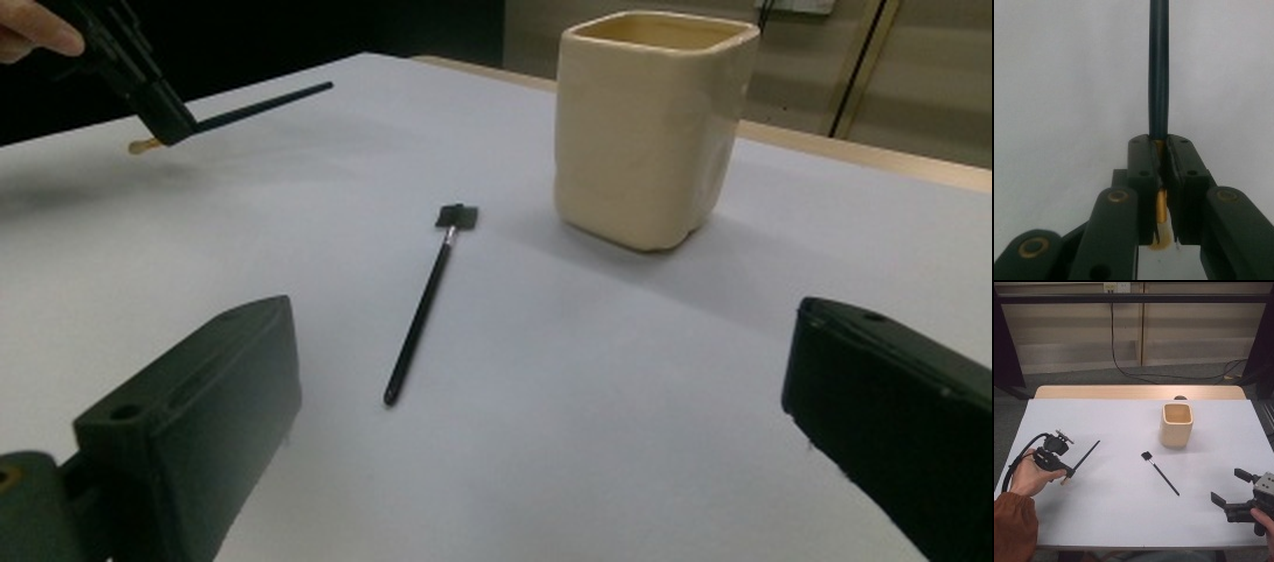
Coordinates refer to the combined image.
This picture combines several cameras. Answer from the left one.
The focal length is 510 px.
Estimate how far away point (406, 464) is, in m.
0.188
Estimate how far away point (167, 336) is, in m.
0.246
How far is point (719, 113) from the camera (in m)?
0.247
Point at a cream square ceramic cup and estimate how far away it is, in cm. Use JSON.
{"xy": [648, 123], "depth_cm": 24.0}
